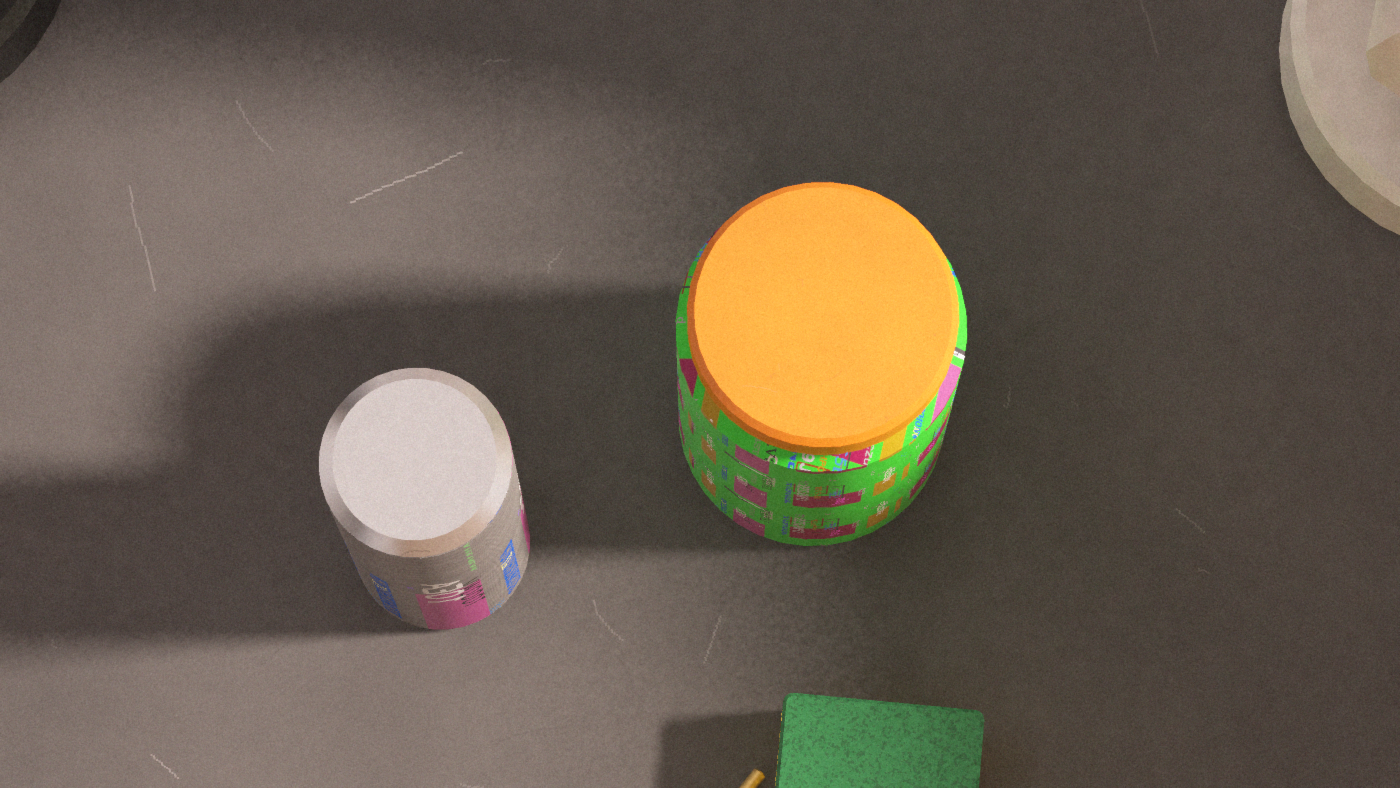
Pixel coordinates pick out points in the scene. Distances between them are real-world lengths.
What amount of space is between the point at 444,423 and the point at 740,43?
21.6cm

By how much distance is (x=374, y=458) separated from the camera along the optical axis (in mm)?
1220

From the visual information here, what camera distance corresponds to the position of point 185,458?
4.451ft

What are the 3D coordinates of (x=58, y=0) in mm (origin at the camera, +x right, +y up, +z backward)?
(-198, 122, -1380)

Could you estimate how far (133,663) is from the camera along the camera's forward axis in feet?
4.408

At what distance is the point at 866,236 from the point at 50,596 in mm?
291

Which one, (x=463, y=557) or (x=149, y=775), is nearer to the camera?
(x=463, y=557)

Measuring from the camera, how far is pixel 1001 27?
1.385 metres

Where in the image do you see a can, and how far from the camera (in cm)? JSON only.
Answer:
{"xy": [426, 497], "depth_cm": 121.8}

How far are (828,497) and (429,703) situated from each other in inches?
5.99

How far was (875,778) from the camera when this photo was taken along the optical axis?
1.300 metres

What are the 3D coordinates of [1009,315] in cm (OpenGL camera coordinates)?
(9.5, 2.4, -136.5)

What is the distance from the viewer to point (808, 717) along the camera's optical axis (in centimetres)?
130.4

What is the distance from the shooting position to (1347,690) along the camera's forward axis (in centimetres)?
134.1

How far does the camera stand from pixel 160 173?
1375 mm

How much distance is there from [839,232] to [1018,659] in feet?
0.597

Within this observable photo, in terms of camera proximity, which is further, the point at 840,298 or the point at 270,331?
the point at 270,331
